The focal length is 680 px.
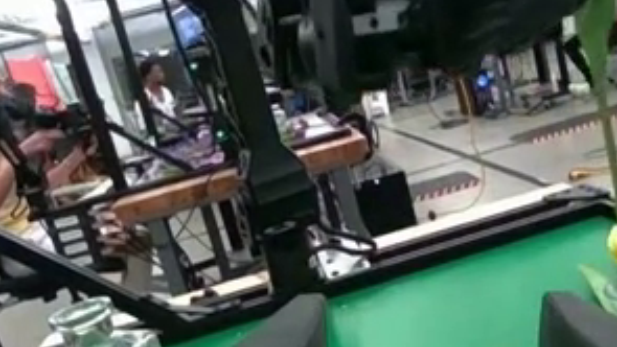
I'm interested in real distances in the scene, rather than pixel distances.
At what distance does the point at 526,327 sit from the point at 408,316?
0.415ft

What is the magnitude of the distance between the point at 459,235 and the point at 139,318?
0.386 metres

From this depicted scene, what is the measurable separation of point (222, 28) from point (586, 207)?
461mm

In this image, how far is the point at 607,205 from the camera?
2.489ft

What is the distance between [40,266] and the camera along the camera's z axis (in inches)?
29.23

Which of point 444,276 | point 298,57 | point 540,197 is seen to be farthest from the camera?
point 540,197

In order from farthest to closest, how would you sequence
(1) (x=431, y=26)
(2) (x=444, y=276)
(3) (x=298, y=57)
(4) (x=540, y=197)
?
(4) (x=540, y=197)
(2) (x=444, y=276)
(3) (x=298, y=57)
(1) (x=431, y=26)

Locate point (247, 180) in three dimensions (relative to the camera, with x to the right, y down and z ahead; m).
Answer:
(-0.062, 0.008, 0.712)

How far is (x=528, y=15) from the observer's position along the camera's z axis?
33.5 centimetres

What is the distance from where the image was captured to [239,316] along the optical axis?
759mm

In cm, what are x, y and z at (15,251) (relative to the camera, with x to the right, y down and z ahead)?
(-30.8, 8.4, 73.4)

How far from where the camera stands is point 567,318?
89 millimetres

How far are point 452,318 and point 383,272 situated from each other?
0.525ft

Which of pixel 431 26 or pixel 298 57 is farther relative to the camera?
pixel 298 57

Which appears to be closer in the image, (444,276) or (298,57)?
(298,57)

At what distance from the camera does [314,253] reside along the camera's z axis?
30.58 inches

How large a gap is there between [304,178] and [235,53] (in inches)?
5.75

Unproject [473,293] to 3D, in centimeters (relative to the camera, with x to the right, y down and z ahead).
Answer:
(16.6, 12.1, 66.1)

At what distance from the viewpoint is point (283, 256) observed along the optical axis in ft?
2.496

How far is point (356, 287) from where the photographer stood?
76.7 centimetres

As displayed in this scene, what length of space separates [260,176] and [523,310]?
29.7cm

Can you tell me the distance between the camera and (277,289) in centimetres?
76.8
